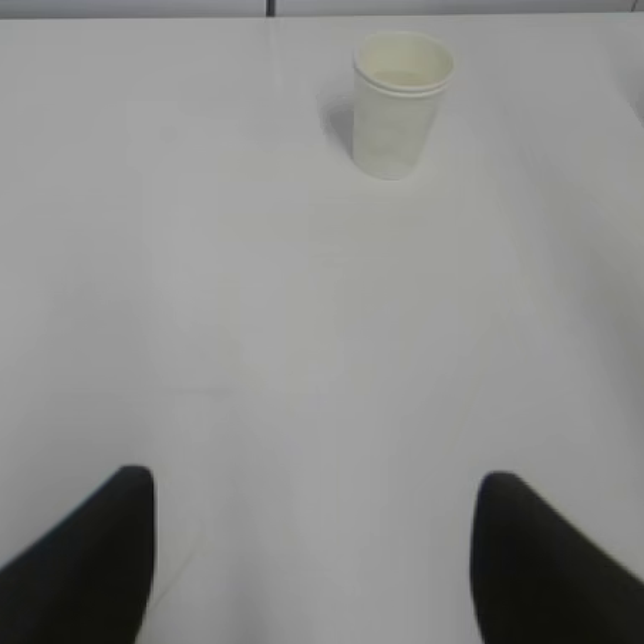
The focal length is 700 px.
Please provide the camera-relative position of the paper cup as an (x, y, z) triple in mm, using the convention x right, y down, z forward.
Answer: 72, -188, 528
